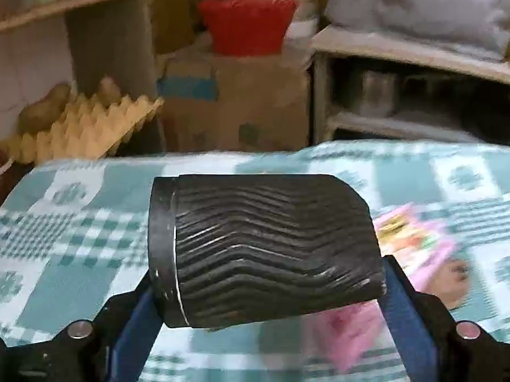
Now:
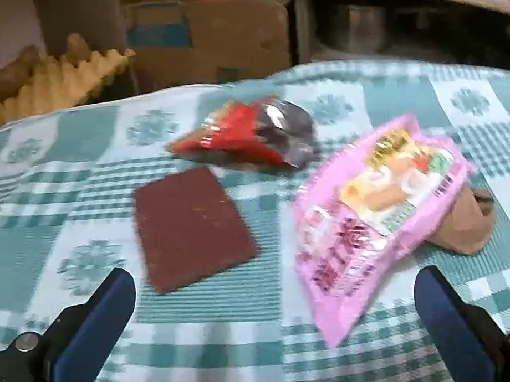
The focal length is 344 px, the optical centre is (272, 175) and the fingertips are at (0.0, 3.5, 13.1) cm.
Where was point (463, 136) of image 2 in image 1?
[455, 211]
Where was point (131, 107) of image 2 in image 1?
[173, 167]
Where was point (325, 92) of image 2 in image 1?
[342, 168]
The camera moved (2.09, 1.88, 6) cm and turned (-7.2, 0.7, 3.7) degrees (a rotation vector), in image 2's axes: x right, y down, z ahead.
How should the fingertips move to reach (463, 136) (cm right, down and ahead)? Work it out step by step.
Same point in image 1: (455, 211)
Lens distortion: too large to triangulate
Depth by eye ~ 27.0 cm
Right of the camera ~ 17.0 cm
Down from the camera ~ -3.5 cm
From the fingertips = (right, down, depth) - fingertips = (17.0, -3.5, 27.0) - (0.0, 3.5, 13.1) = (17.0, -7.0, 13.9) cm
Between the fingers? no
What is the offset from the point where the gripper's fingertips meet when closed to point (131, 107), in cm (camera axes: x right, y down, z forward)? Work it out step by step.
Same point in image 1: (173, 167)
Lens distortion: too large to triangulate
Depth by eye ~ 31.5 cm
Right of the camera ~ -14.0 cm
Down from the camera ~ -6.7 cm
From the fingertips = (right, down, depth) - fingertips = (-14.0, -6.7, 31.5) - (0.0, 3.5, 13.1) = (-14.0, -10.2, 18.4) cm
Between the fingers? no
